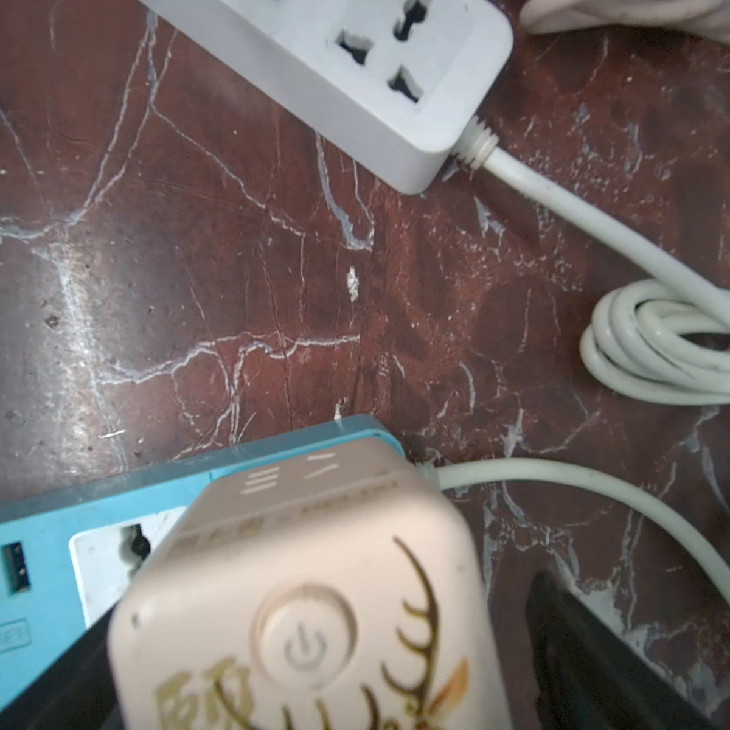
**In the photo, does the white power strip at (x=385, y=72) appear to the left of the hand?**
No

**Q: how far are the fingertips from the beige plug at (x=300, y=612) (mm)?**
40

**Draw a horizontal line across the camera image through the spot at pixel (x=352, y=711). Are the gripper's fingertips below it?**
No

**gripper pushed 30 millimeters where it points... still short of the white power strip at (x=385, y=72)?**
Yes

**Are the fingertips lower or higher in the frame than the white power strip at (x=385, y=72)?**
Lower

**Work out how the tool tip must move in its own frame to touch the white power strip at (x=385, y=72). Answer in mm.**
right 11; up 105; forward 85

